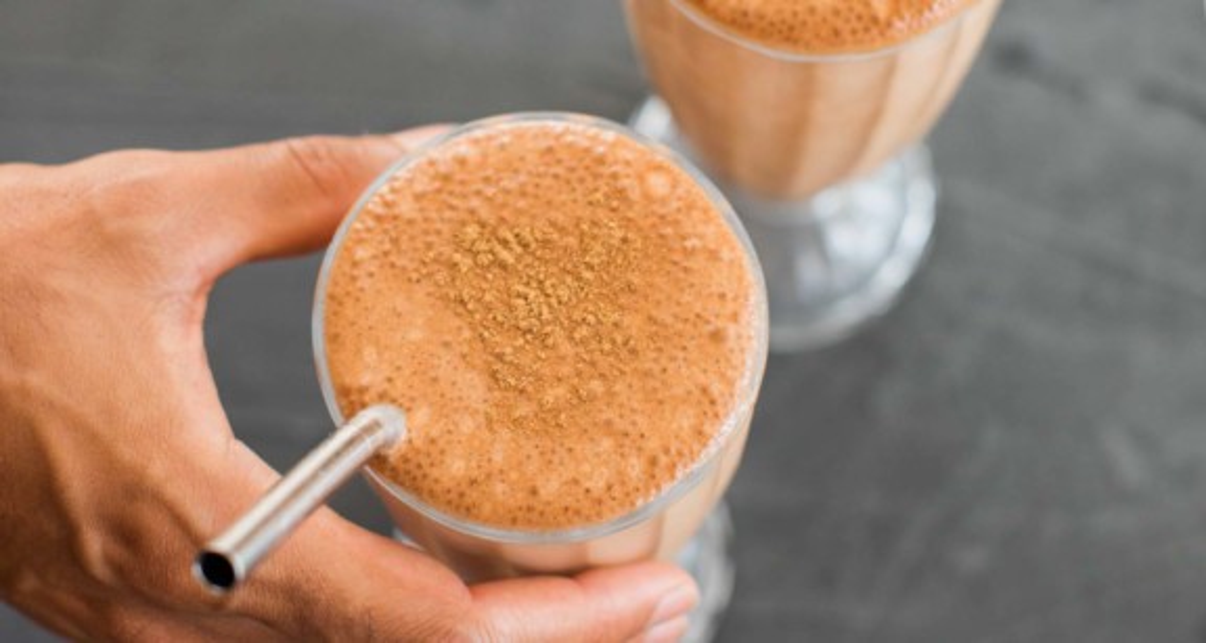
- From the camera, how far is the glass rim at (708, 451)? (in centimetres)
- I'd say 40.6 centimetres.
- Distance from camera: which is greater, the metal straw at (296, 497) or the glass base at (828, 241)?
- Probably the glass base.
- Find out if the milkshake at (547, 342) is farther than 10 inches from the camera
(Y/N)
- Y
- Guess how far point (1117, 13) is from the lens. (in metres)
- 0.570 metres.
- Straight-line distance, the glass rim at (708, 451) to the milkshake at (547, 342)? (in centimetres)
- Estimated: 3.6 centimetres.
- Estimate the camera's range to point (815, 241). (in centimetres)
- Depth: 58.8 centimetres.
